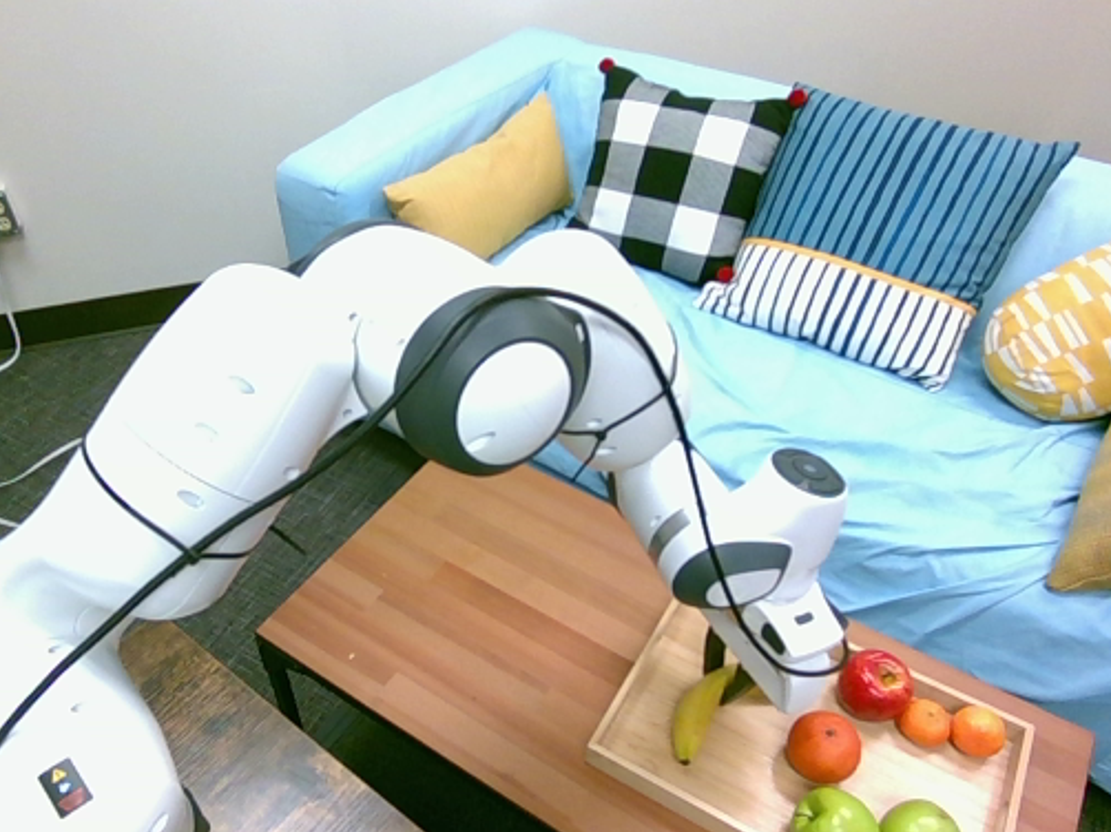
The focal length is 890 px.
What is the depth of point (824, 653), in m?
0.865
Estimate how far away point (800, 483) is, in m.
0.775
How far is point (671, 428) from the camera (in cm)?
60.1
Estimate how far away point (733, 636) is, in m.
0.952
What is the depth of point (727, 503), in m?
0.794
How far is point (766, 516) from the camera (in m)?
0.778
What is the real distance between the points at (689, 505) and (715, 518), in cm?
2.8
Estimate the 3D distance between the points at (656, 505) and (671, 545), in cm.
4.3
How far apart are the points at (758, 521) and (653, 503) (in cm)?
9.4
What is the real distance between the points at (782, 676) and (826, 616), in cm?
7.6
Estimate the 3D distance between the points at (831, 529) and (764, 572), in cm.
8.0
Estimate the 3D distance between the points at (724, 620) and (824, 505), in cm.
22.5
